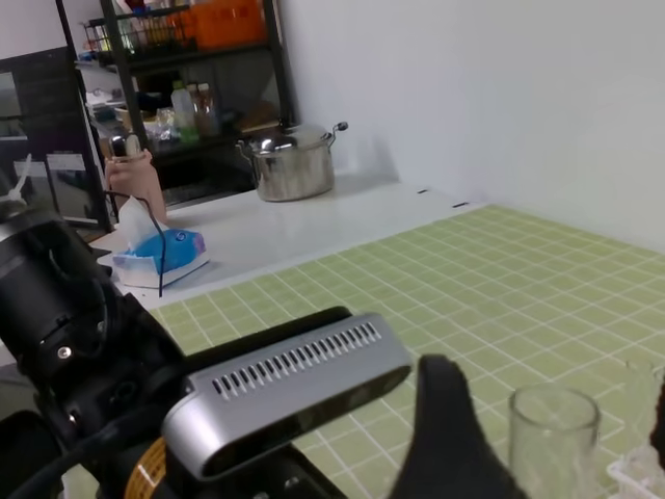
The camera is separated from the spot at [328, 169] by 1626 millimeters.
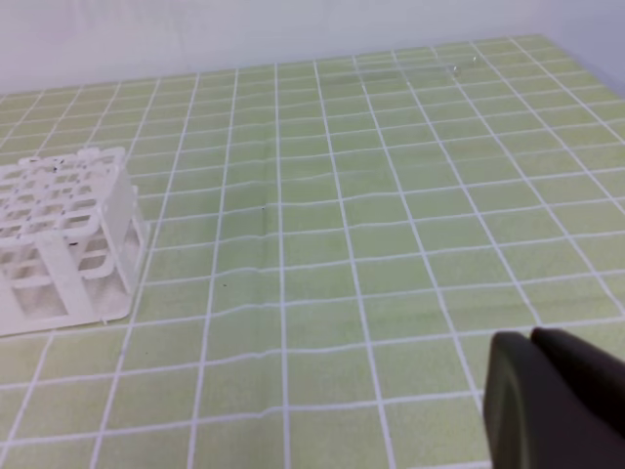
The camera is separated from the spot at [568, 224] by 401 millimeters.
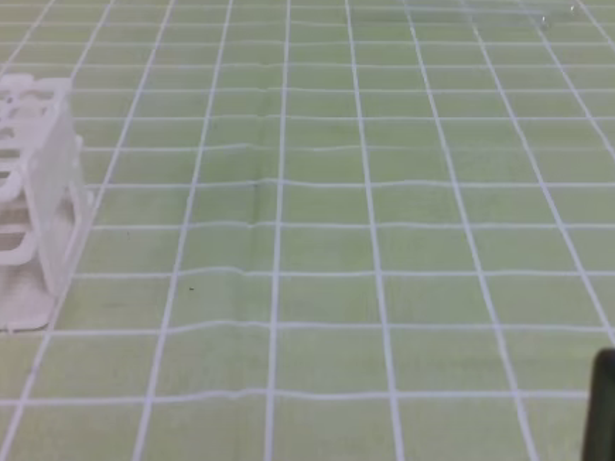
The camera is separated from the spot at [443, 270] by 395 millimeters.
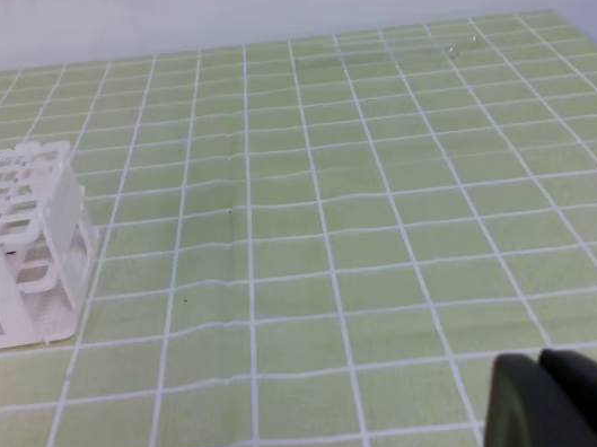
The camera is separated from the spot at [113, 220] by 454 millimeters.
